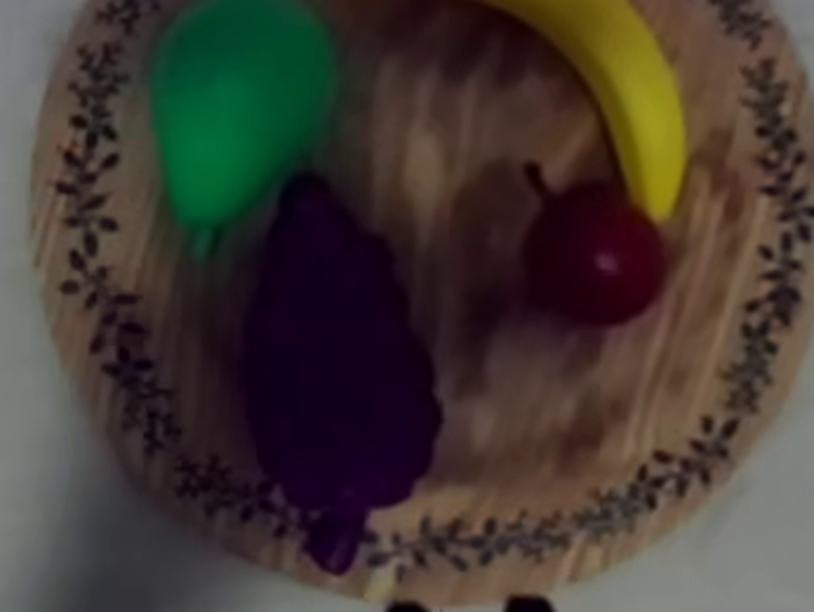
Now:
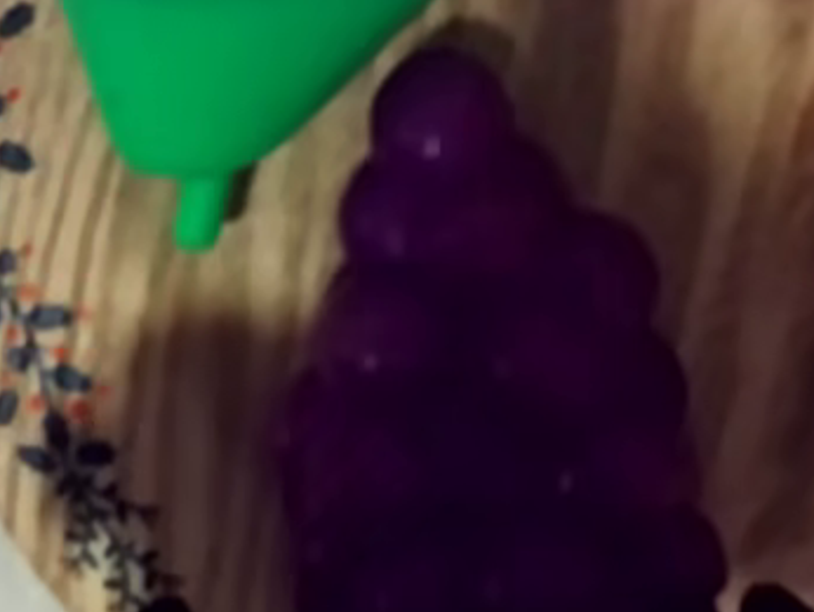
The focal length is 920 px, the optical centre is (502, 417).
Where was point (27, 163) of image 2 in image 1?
[115, 227]
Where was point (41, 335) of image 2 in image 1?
[119, 308]
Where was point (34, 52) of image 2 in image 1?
[119, 176]
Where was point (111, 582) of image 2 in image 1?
[146, 434]
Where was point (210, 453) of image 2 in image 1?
[200, 363]
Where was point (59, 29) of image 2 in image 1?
[134, 166]
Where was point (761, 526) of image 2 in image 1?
[460, 386]
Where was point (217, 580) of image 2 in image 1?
[201, 429]
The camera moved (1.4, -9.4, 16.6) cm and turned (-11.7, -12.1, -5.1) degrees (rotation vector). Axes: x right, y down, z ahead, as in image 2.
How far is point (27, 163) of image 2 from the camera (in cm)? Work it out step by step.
In image 1: (115, 227)
Lens distortion: too large to triangulate
Depth by eye ≈ 12.9 cm
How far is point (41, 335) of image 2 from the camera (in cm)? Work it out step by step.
In image 1: (119, 308)
Lens distortion: too large to triangulate
Depth by eye ≈ 13.7 cm
